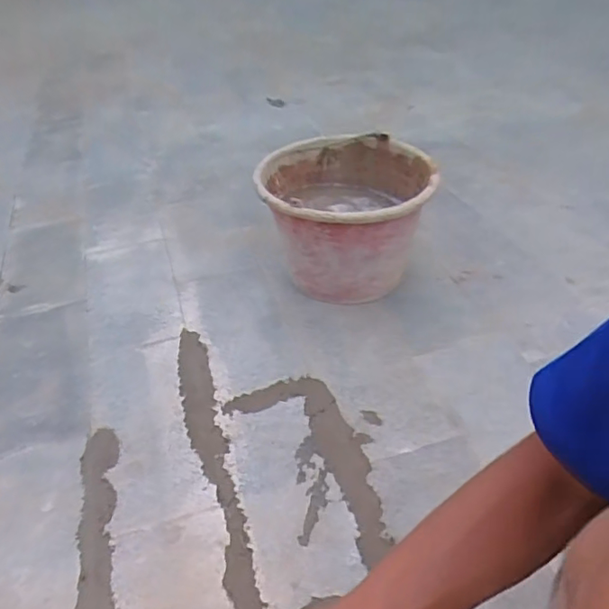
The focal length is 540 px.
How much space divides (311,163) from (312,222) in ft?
0.739

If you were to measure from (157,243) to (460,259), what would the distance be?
607 millimetres

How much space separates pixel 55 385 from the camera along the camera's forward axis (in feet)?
2.643

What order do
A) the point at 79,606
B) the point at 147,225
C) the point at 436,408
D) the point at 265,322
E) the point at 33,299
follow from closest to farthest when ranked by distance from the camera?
the point at 79,606 → the point at 436,408 → the point at 265,322 → the point at 33,299 → the point at 147,225

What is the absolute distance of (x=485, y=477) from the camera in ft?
1.287

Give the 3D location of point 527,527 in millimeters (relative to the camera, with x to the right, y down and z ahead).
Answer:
(149, 149, 361)

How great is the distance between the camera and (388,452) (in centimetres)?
67.7

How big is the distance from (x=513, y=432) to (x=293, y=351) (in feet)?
1.079

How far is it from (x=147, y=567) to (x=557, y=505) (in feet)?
1.399

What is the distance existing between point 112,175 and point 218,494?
3.350 feet

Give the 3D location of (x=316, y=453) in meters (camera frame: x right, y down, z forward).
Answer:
(0.015, 0.188, 0.679)

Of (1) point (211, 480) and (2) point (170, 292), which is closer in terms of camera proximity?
(1) point (211, 480)

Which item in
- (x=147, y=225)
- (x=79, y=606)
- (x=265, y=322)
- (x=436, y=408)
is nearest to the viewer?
(x=79, y=606)

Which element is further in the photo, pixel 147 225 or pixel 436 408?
pixel 147 225

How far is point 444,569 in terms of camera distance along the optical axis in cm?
37.2

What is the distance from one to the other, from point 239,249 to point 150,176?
0.478 m

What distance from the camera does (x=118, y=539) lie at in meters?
0.606

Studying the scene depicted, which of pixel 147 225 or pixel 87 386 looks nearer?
pixel 87 386

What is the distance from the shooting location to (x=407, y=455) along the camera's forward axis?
0.673 meters

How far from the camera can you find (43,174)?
1432mm

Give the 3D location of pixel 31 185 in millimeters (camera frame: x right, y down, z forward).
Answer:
(-704, -307, 1386)

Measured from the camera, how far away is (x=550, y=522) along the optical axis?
0.358m

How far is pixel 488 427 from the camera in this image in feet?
2.313
